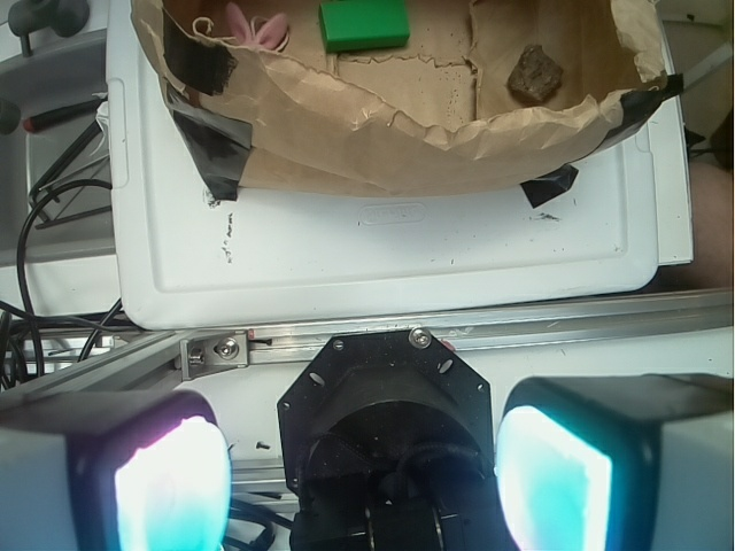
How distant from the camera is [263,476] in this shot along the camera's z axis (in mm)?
267

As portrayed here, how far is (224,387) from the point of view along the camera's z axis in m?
0.270

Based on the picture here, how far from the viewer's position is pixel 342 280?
0.889 feet

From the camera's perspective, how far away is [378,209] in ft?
0.891

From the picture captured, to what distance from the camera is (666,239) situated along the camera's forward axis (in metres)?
0.279

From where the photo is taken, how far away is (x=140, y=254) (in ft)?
0.868

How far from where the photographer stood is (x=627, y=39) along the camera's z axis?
16.3 centimetres

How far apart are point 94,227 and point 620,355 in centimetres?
41.1

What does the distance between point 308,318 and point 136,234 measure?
137 millimetres

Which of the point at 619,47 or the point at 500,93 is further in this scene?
the point at 500,93

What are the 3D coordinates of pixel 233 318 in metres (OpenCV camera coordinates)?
(-0.082, 0.027, 0.267)

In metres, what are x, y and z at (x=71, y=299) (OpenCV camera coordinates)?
(-0.210, 0.014, 0.274)

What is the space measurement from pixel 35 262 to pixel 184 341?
0.141 meters

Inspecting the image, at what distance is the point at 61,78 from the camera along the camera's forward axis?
27.1cm

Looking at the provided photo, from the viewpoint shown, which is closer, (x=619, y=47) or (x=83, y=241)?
(x=619, y=47)

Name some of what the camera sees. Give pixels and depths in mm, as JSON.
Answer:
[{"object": "tray", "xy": [391, 246], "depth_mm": 272}]

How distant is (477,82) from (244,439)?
0.308m
